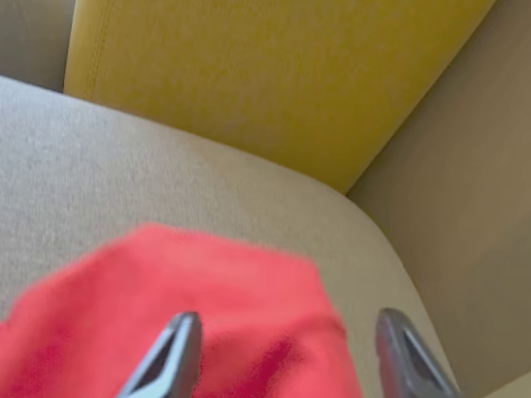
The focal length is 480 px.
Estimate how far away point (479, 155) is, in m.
0.349
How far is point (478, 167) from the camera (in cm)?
34.8
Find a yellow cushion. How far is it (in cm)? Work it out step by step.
Position in the image: (281, 10)
Edge pixels: (70, 43), (462, 43)
Apparent size = 462 - 70 = 392 px
Physical size: about 30.7 cm
Distance from the camera = focal length * physical size / apparent size = 480 * 30.7 / 392 = 37.6 cm
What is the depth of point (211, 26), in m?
0.354
